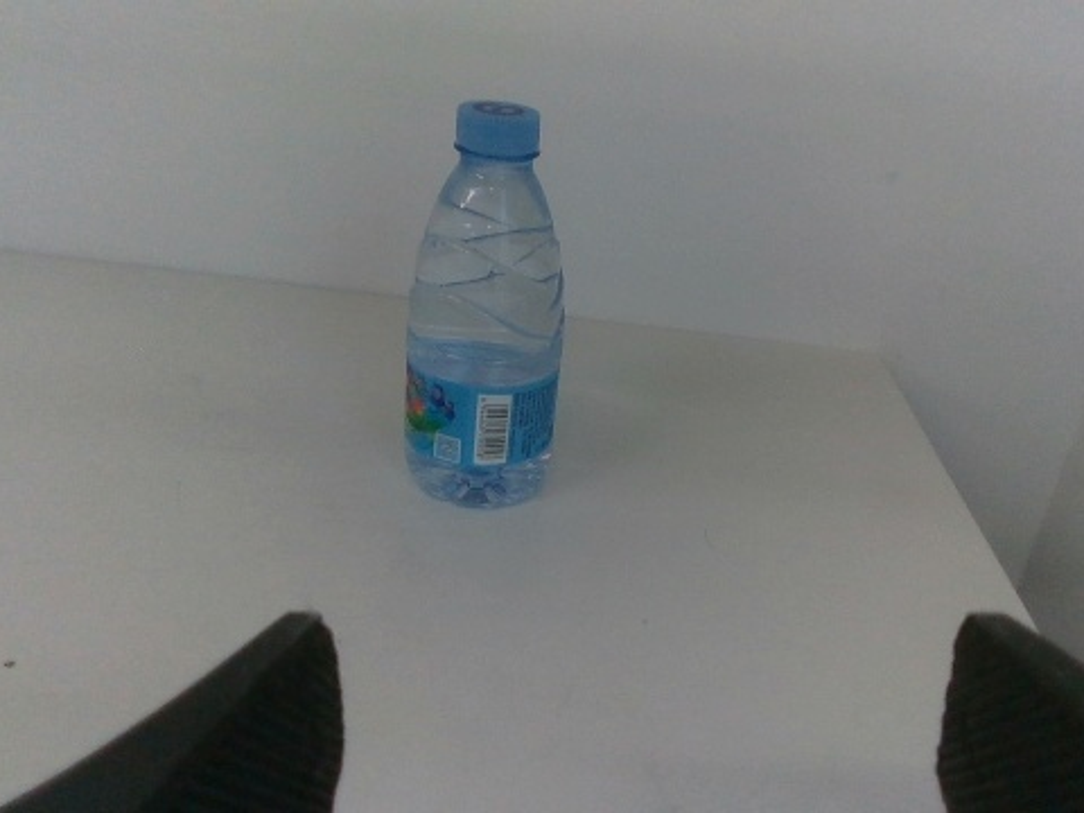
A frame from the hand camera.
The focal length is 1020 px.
1. the bottle how wide
A rough figure will do. Tell me briefly.
About 6 centimeters across.
2. The bottle: how long? A rough figure will do. Tell me briefly.
Approximately 17 centimeters.
